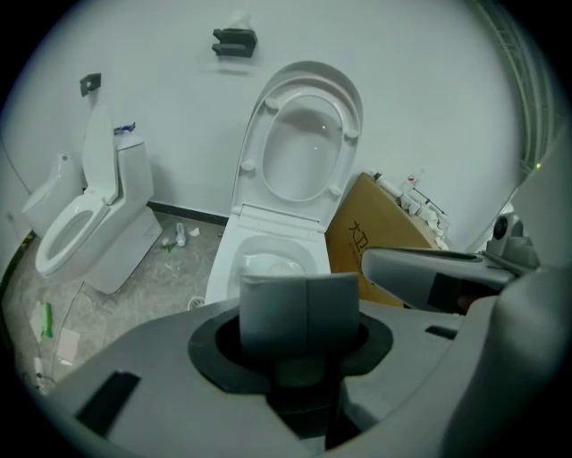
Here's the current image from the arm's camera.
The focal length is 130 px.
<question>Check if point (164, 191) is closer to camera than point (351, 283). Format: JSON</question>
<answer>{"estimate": false}</answer>
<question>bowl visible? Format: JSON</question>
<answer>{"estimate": true}</answer>
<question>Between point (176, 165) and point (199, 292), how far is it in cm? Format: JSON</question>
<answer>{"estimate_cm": 77.2}</answer>
